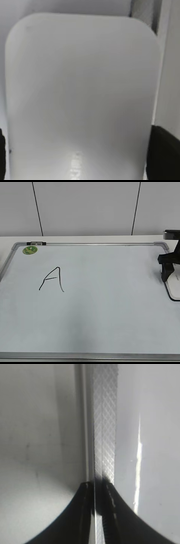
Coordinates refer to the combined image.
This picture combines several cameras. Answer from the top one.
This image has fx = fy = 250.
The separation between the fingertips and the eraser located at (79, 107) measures 24 mm.
